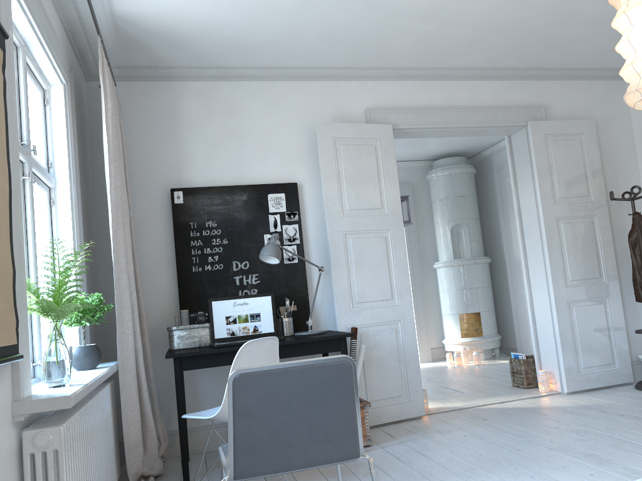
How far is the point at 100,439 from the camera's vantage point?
261cm

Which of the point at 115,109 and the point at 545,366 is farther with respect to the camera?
the point at 545,366

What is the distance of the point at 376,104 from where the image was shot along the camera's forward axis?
4.59 metres

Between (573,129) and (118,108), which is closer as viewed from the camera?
(118,108)

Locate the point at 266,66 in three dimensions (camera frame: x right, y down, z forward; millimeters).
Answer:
(-419, -1422, 4290)

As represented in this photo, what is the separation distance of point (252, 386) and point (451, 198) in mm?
6111

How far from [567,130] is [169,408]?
402 cm

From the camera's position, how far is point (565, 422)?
12.3 ft

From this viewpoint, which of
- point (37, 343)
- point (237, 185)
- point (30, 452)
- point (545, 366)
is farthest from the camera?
point (545, 366)

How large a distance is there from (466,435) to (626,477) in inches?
45.3

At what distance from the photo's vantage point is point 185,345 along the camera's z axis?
367 cm

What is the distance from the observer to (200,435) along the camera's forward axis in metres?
3.96

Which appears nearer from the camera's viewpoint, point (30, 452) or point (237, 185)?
point (30, 452)

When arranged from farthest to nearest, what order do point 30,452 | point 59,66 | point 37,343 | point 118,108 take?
1. point 118,108
2. point 59,66
3. point 37,343
4. point 30,452

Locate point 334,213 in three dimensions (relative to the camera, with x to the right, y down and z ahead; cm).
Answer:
(10, -28, 422)

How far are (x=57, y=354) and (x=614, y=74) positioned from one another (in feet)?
17.0

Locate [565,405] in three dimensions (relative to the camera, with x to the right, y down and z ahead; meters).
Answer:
(1.87, 1.19, 4.25)

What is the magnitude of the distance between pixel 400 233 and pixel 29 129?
2.73 metres

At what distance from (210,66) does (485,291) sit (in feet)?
15.5

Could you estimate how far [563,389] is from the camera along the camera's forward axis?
470cm

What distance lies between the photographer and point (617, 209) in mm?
5033

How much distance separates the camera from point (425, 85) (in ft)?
15.5

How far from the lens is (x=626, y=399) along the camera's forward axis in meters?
4.26
